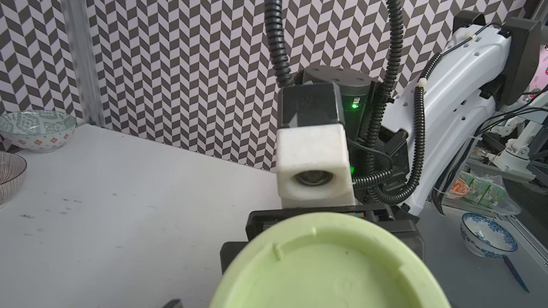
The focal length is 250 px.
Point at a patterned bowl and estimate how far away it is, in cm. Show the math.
Pixel: (38, 131)
Opposite edges: (35, 110), (35, 151)
Span in the image = 151 - 110 = 41 px
Real span ≈ 8.9 cm
Depth = focal length · real span / span in the image = 250 · 8.9 / 41 = 54.3 cm
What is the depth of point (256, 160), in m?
0.745
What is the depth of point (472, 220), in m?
0.604
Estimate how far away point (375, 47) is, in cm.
58.6
